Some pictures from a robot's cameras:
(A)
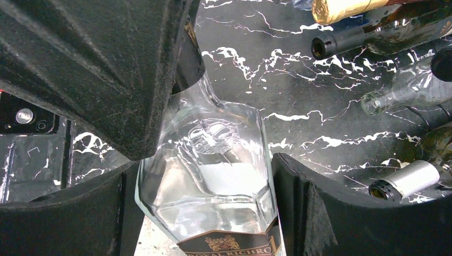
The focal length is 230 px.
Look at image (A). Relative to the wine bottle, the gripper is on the left.
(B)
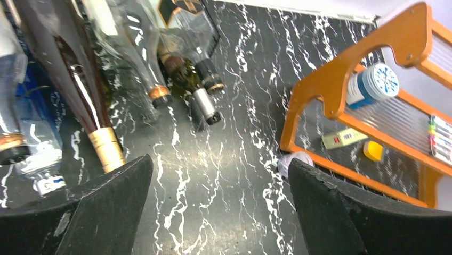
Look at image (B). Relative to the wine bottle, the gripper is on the right.
